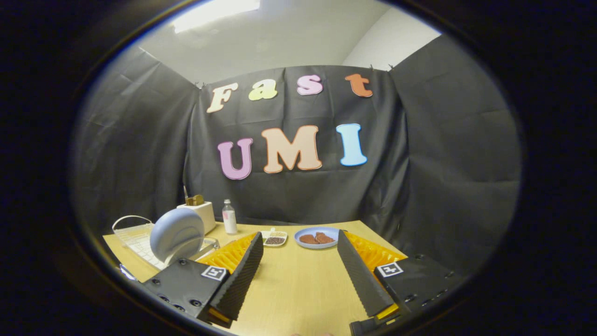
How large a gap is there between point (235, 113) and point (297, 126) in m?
0.51

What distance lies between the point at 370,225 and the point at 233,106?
4.613ft

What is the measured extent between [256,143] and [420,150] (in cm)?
108.0

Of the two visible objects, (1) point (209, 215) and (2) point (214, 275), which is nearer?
(2) point (214, 275)

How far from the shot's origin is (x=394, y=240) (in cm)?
81.6

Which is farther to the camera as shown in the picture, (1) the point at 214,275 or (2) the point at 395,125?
(2) the point at 395,125

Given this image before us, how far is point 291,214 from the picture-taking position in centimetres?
100.6

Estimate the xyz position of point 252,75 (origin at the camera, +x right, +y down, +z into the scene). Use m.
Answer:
(-0.449, -0.993, 1.012)

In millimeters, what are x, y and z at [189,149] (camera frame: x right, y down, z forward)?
(-951, -235, 997)

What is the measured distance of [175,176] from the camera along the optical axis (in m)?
0.87

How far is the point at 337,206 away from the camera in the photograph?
94.1cm

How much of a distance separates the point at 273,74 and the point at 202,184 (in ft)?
3.83

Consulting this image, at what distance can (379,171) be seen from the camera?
2.890 feet

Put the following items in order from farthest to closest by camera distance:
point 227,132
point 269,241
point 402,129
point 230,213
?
point 227,132 → point 402,129 → point 230,213 → point 269,241

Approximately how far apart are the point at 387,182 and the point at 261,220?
89.6 centimetres

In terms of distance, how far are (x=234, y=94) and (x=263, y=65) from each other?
17.72 inches

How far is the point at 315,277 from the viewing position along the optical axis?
316 mm

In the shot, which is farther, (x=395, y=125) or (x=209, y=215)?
(x=395, y=125)

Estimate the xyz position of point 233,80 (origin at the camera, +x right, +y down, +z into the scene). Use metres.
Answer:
(-0.628, -0.977, 1.020)

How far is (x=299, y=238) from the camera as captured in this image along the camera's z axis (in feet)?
1.92

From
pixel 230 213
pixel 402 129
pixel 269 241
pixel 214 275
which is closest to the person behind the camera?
pixel 214 275

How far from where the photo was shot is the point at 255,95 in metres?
1.01

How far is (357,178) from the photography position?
917mm
